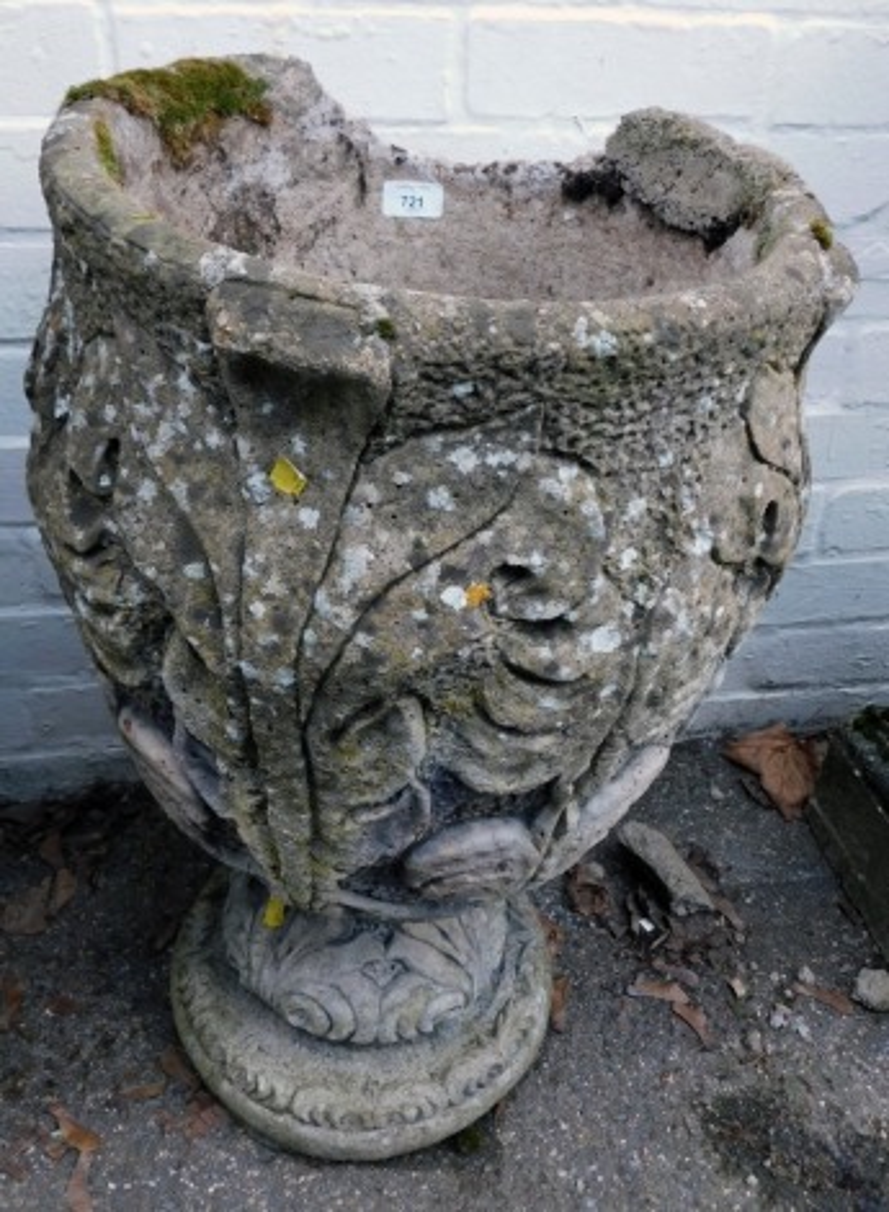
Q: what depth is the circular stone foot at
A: 1.45 m
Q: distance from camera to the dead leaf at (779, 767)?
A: 1.82 m
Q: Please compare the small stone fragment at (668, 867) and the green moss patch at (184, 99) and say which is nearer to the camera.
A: the green moss patch
